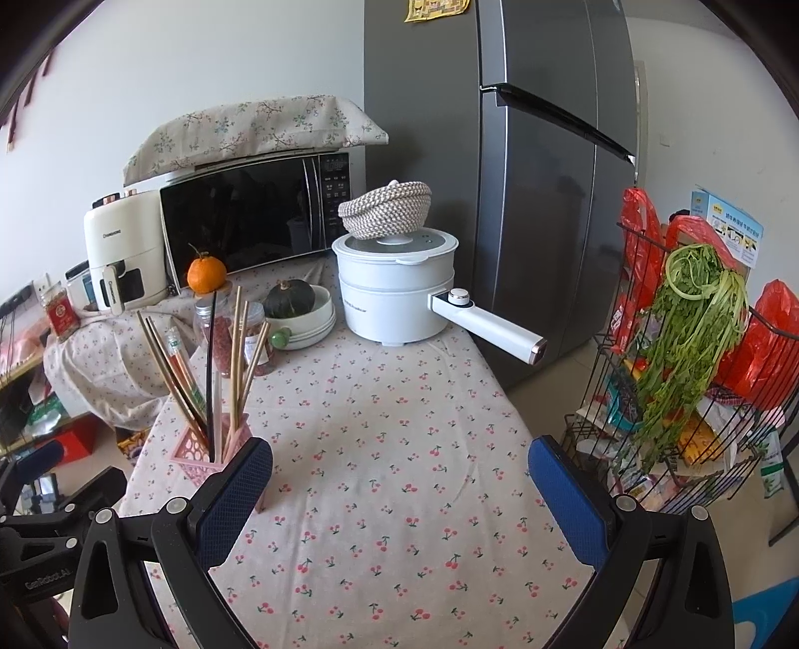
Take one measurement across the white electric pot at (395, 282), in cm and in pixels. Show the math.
True size ≈ 20.0 cm
Opposite edges: (434, 335), (446, 233)
Apparent size = √((446 − 434)² + (335 − 233)²) = 103 px
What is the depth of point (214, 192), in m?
0.499
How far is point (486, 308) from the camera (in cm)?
66.7
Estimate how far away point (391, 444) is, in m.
0.392
